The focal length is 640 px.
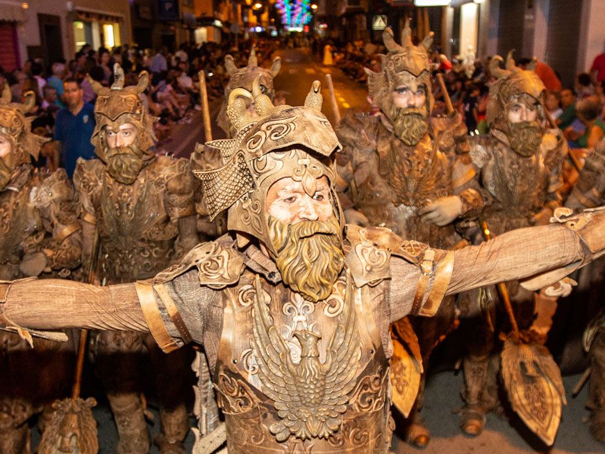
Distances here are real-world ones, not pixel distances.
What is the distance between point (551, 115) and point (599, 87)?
1.17 metres

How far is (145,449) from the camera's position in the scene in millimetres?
4896

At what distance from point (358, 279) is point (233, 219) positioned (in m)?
0.55

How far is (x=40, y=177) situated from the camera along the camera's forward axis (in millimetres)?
4719

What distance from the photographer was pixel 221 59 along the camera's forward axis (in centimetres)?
3426

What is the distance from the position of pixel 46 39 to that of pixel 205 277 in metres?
21.8

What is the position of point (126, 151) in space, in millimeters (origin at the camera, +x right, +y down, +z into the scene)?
(-1301, -554, 4643)

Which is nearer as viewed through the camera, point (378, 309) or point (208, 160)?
point (378, 309)

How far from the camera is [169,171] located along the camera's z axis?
15.9 feet

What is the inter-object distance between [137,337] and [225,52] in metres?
34.4

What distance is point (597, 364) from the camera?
529cm

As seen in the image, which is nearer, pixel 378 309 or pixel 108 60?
pixel 378 309

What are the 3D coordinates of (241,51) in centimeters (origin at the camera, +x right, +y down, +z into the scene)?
(-376, -1051, 3844)

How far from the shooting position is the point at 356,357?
248 centimetres

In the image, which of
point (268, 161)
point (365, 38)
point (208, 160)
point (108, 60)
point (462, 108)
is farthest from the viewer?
point (365, 38)

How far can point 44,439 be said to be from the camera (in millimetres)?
4111

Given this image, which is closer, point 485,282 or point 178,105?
point 485,282

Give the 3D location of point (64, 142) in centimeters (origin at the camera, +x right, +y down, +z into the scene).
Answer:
(-324, -114, 851)

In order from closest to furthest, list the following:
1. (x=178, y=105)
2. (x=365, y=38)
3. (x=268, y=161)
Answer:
(x=268, y=161) < (x=178, y=105) < (x=365, y=38)

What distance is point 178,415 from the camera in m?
4.97

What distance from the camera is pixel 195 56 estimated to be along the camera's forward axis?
113ft

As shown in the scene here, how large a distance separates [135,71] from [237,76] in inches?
586

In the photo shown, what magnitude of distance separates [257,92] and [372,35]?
133ft
